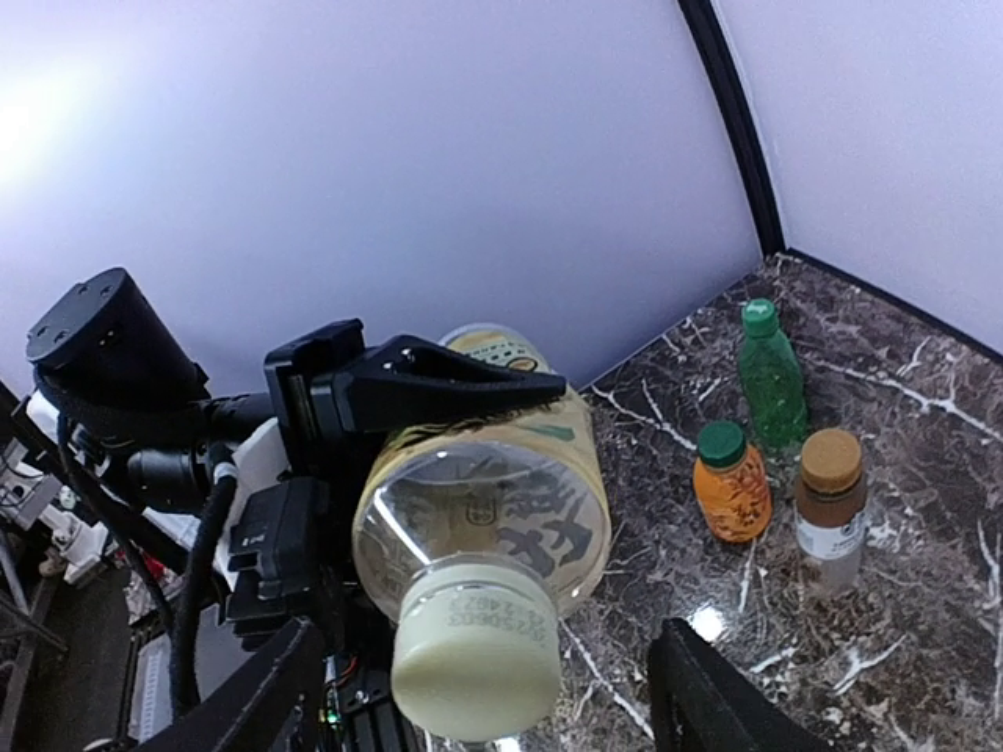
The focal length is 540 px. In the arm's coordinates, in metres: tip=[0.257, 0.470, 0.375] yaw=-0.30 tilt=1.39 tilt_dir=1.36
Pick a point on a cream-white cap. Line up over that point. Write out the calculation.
Cream-white cap: at (475, 677)
Where the gripper would land: (489, 649)
Error right in the image ~ 0.002 m
Error up in the image ~ -0.009 m
Image right, in the arm's axes = (cos(yaw), sin(yaw)) = (cos(-0.30), sin(-0.30)) = (0.955, -0.296)
Image up, in the arm's axes = (-sin(yaw), cos(yaw)) = (0.296, 0.955)
Move = error right * image right + error up * image up = 0.002 * (0.955, -0.296) + (-0.009) * (0.296, 0.955) = (-0.001, -0.009) m
New position = tip + move = (0.257, 0.470) + (-0.001, -0.009) = (0.256, 0.461) m
Distance to move = sqrt((-0.001)**2 + (-0.009)**2) = 0.009 m
Lined up before moving (within 0.02 m)? 0.009 < 0.02, so yes
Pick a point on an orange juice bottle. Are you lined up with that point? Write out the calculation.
Orange juice bottle: at (729, 473)
Where the gripper would land: (489, 649)
Error right in the image ~ 0.079 m
Error up in the image ~ 0.221 m
Image right, in the arm's axes = (cos(yaw), sin(yaw)) = (cos(-0.30), sin(-0.30)) = (0.955, -0.296)
Image up, in the arm's axes = (-sin(yaw), cos(yaw)) = (0.296, 0.955)
Move = error right * image right + error up * image up = 0.079 * (0.955, -0.296) + 0.221 * (0.296, 0.955) = (0.141, 0.188) m
New position = tip + move = (0.257, 0.470) + (0.141, 0.188) = (0.398, 0.658) m
Distance to move = sqrt(0.141**2 + 0.188**2) = 0.235 m
Lined up (within 0.02 m)? 0.235 >= 0.02, so no
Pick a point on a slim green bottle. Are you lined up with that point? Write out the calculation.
Slim green bottle: at (771, 376)
Where the gripper would land: (489, 649)
Error right in the image ~ 0.149 m
Error up in the image ~ 0.297 m
Image right, in the arm's axes = (cos(yaw), sin(yaw)) = (cos(-0.30), sin(-0.30)) = (0.955, -0.296)
Image up, in the arm's axes = (-sin(yaw), cos(yaw)) = (0.296, 0.955)
Move = error right * image right + error up * image up = 0.149 * (0.955, -0.296) + 0.297 * (0.296, 0.955) = (0.230, 0.240) m
New position = tip + move = (0.257, 0.470) + (0.230, 0.240) = (0.487, 0.710) m
Distance to move = sqrt(0.230**2 + 0.240**2) = 0.332 m
Lined up (within 0.02 m)? 0.332 >= 0.02, so no
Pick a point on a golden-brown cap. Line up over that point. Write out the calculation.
Golden-brown cap: at (831, 453)
Where the gripper would land: (489, 649)
Error right in the image ~ 0.135 m
Error up in the image ~ 0.149 m
Image right, in the arm's axes = (cos(yaw), sin(yaw)) = (cos(-0.30), sin(-0.30)) = (0.955, -0.296)
Image up, in the arm's axes = (-sin(yaw), cos(yaw)) = (0.296, 0.955)
Move = error right * image right + error up * image up = 0.135 * (0.955, -0.296) + 0.149 * (0.296, 0.955) = (0.173, 0.102) m
New position = tip + move = (0.257, 0.470) + (0.173, 0.102) = (0.430, 0.572) m
Distance to move = sqrt(0.173**2 + 0.102**2) = 0.201 m
Lined up before moving (within 0.02 m)? 0.201 >= 0.02, so no
